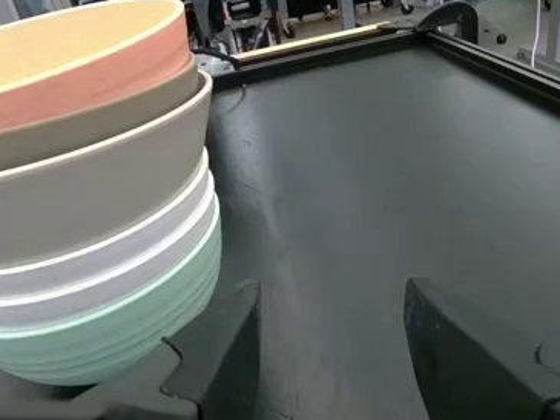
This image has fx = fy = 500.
Input: What's the camera's distance to the spot at 474,13?
Options: 429 mm | 924 mm | 1356 mm | 629 mm
Output: 629 mm
Input: Estimate the distance that separates the spot at 484,290 and the spot at 454,367.
Options: 138 mm | 229 mm
Output: 229 mm
Input: What's the depth to the spot at 324,273?
Options: 628 mm | 1218 mm | 324 mm | 167 mm
Output: 324 mm
Input: Estimate the distance between the camera and the spot at 454,367.
Options: 52 mm | 80 mm
Output: 80 mm
Input: Compare the spot at 355,380 with the spot at 484,290: which one is closer to the camera?
Options: the spot at 355,380 | the spot at 484,290
Output: the spot at 355,380
